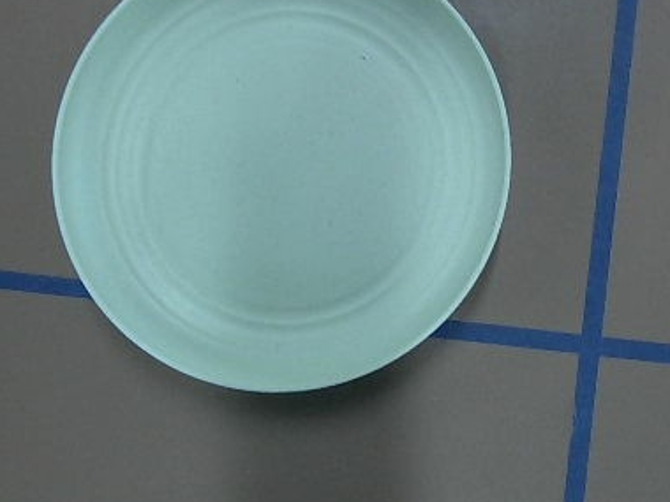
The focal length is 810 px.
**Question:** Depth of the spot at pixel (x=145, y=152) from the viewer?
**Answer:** 41.7cm

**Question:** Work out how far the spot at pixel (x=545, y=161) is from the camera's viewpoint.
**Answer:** 39.8cm

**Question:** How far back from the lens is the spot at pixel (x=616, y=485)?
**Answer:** 39.7cm

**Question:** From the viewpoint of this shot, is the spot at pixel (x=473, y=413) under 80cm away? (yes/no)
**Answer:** yes

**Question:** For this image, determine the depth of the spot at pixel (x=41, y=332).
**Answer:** 43.3cm

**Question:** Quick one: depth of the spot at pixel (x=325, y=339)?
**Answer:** 40.6cm

